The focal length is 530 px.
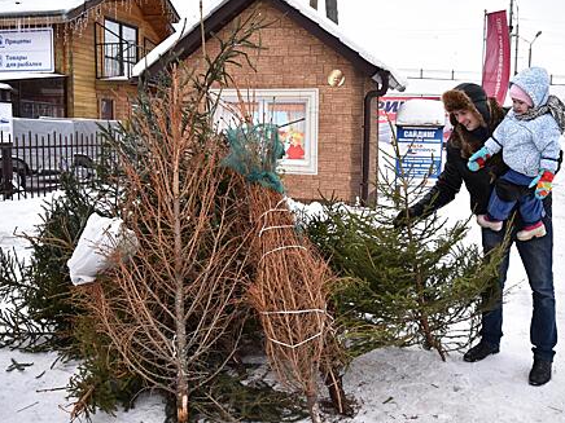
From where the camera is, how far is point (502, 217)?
3224mm

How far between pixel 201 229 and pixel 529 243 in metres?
2.03

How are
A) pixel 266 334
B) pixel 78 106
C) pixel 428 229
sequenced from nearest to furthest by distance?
pixel 266 334, pixel 428 229, pixel 78 106

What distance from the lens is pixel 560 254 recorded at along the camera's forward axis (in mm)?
7071

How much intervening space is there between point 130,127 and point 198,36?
733 cm

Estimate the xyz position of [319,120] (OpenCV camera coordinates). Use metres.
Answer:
(0.70, -1.71, 10.03)

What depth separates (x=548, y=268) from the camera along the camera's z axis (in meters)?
3.26

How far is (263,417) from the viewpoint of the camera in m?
2.86

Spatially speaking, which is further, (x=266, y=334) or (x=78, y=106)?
(x=78, y=106)

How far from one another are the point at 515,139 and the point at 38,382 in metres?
3.25

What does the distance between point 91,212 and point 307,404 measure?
2.06 meters

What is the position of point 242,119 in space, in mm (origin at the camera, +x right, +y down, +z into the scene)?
(-234, -550, 3212)

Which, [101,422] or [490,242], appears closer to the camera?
[101,422]

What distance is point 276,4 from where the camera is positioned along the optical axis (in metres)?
9.72

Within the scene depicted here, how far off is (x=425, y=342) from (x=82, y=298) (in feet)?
7.44

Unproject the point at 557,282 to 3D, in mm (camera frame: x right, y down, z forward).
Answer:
(3015, 780, 5675)

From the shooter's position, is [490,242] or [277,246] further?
[490,242]

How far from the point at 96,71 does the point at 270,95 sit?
43.6ft

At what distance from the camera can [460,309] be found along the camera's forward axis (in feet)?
10.7

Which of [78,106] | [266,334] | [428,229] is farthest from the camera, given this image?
[78,106]

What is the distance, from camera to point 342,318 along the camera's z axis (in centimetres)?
296

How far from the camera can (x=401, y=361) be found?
354cm

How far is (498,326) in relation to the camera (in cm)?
360
